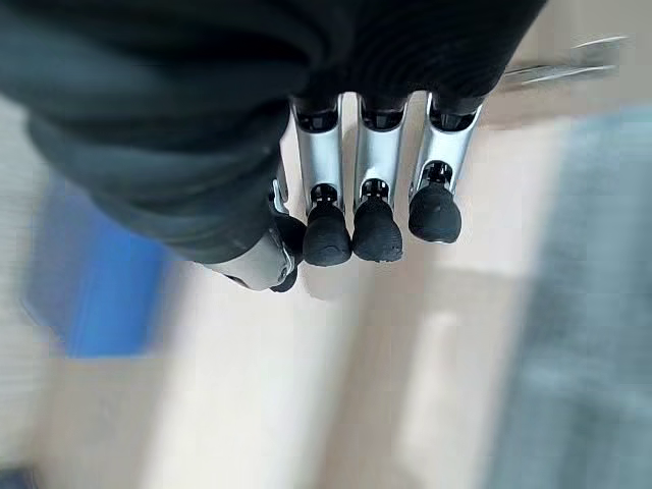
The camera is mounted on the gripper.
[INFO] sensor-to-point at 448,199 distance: 12.4 centimetres
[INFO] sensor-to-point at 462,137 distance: 11.8 centimetres
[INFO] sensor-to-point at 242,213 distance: 6.9 centimetres
